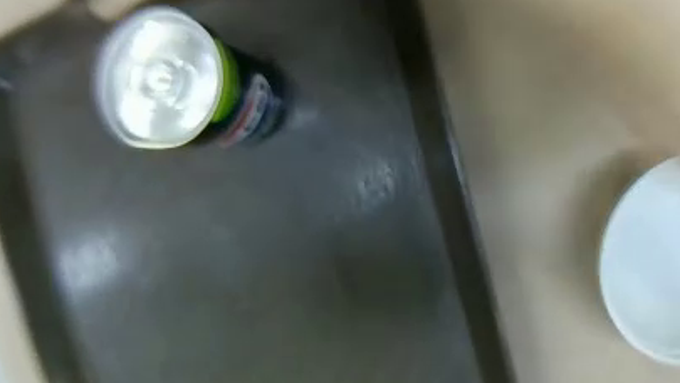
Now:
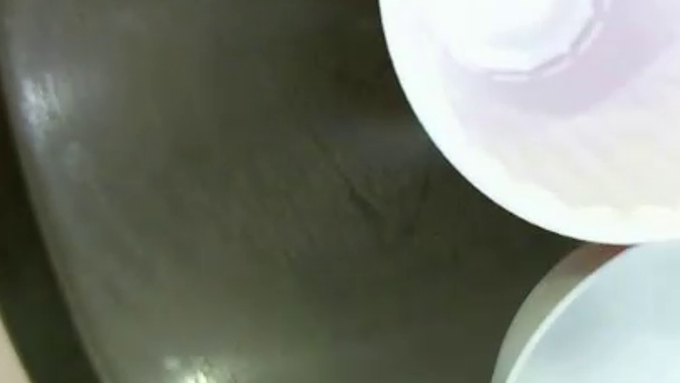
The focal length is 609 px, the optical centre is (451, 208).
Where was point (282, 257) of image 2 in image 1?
out of view
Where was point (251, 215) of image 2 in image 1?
out of view
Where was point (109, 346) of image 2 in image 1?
out of view
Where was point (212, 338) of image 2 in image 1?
out of view
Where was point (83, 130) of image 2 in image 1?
[77, 345]
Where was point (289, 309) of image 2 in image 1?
out of view
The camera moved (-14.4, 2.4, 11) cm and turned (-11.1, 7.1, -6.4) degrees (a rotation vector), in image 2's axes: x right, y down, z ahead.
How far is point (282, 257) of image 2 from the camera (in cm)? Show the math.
In image 1: out of view, so can't triangulate
Estimated depth ≈ 21.8 cm
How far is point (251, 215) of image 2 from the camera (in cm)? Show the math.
In image 1: out of view, so can't triangulate
Estimated depth ≈ 21.0 cm
